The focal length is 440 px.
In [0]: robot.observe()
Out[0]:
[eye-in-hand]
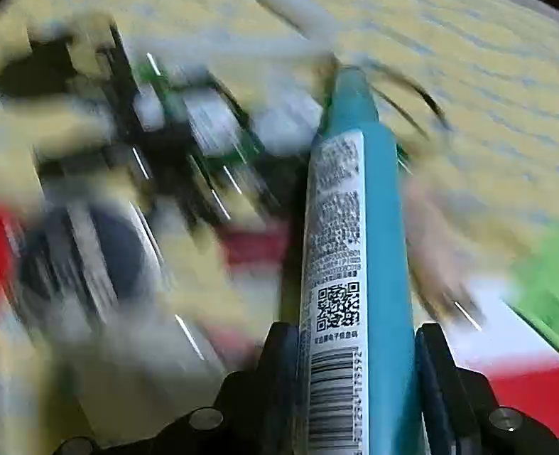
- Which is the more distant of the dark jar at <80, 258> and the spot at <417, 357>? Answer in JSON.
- {"value": "dark jar at <80, 258>"}
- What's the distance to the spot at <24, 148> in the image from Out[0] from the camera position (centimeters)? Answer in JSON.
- {"value_cm": 17.8}
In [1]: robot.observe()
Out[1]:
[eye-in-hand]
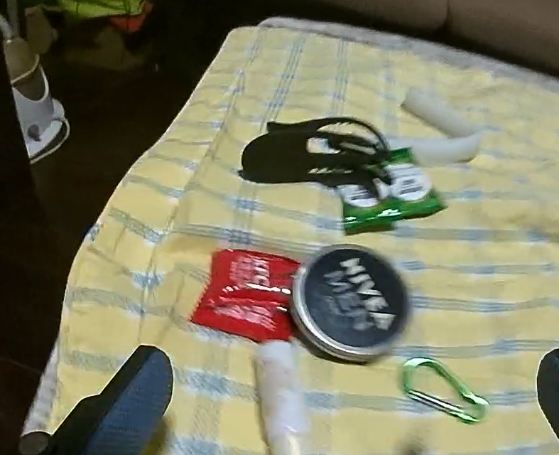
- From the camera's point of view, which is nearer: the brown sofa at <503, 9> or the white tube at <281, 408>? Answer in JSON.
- {"value": "white tube"}
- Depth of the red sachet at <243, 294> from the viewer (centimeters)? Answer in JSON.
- {"value_cm": 20.8}
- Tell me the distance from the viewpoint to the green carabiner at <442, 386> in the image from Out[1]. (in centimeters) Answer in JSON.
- {"value_cm": 18.5}
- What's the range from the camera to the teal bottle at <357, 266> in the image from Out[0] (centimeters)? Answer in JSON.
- {"value_cm": 11.8}
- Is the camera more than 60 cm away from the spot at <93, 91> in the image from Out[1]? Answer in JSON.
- {"value": true}
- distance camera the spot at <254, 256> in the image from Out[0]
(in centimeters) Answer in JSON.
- {"value_cm": 17.5}
